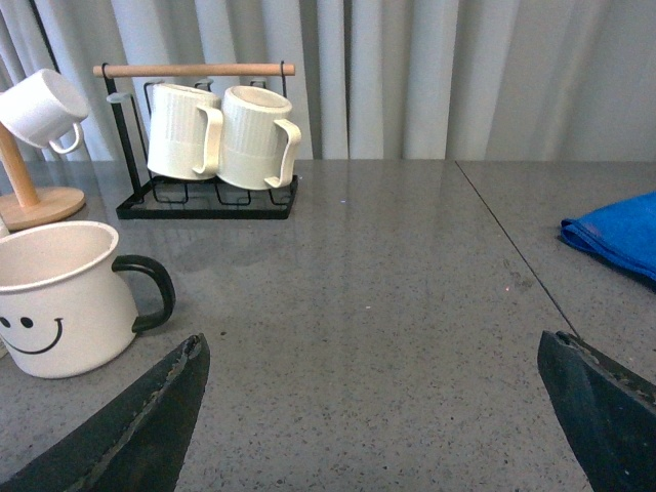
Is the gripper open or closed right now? Open.
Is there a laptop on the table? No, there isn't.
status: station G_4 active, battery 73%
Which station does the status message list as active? G_4
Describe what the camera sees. A speckled grey tabletop holds several pale mugs, with a pleated light curtain behind it. Two mugs sit in a dark rack with a wooden bar, one hangs on a wooden stand at the left, and one with a smiley face and a black handle stands nearer the camera. A piece of blue fabric lies at the right, and two dark gripper fingers reach in from the bottom corners.
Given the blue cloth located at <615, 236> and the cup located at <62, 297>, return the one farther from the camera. the blue cloth
